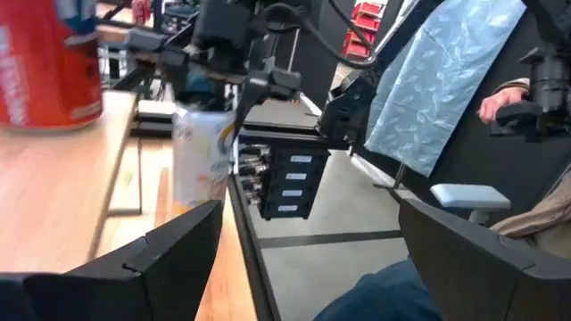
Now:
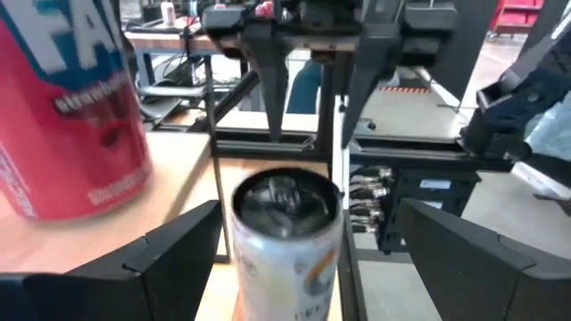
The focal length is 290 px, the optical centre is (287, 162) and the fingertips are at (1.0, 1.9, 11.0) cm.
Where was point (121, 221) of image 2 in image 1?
[86, 140]
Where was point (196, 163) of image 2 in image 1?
[129, 115]
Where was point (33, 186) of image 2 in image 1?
[35, 95]
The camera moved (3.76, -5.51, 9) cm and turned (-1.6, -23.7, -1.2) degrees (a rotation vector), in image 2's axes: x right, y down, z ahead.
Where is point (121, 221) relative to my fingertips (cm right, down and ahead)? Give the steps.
Same point in image 1: (86, 140)
Lens distortion: small
With the camera's turn undone = (86, 140) rotated by (1.6, 23.7, 1.2) degrees = (231, 134)
Shift in x = 231 - 121 = 110 px
Pixels from centre = 231 - 287 = -56 px
Depth = (focal length * move right - pixels from centre * move ahead) / shift = (290 * 3.76 - (-56) * 9) / 110 = (1090.4 - (-504)) / 110 = 1594.4 / 110 = 14.5 cm
Right of the camera = (x - centre x) * depth / focal length = (121 - 287) * 14.5 / 290 = -8.3 cm
Down from the camera = (y - centre y) * depth / focal length = (221 - 162) * 14.5 / 290 = 3.0 cm
From the fingertips = (right, down, depth) - fingertips = (-8.3, 3.0, 14.5) - (1.0, 1.9, 11.0) = (-9.3, 1.1, 3.5) cm
Between the fingers? no
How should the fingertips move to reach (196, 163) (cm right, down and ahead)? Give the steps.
Same point in image 1: (129, 115)
Lens distortion: small
With the camera's turn undone = (129, 115) rotated by (1.6, 23.7, 1.2) degrees = (263, 111)
Shift in x = 263 - 196 = 67 px
Pixels from centre = 263 - 287 = -24 px
Depth = (focal length * move right - pixels from centre * move ahead) / shift = (290 * 3.76 - (-24) * 9) / 67 = (1090.4 - (-216)) / 67 = 1306.4 / 67 = 19.5 cm
Right of the camera = (x - centre x) * depth / focal length = (196 - 287) * 19.5 / 290 = -6.1 cm
Down from the camera = (y - centre y) * depth / focal length = (163 - 162) * 19.5 / 290 = 0.1 cm
From the fingertips = (right, down, depth) - fingertips = (-6.1, 0.1, 19.5) - (1.0, 1.9, 11.0) = (-7.1, -1.8, 8.5) cm
Between the fingers? no
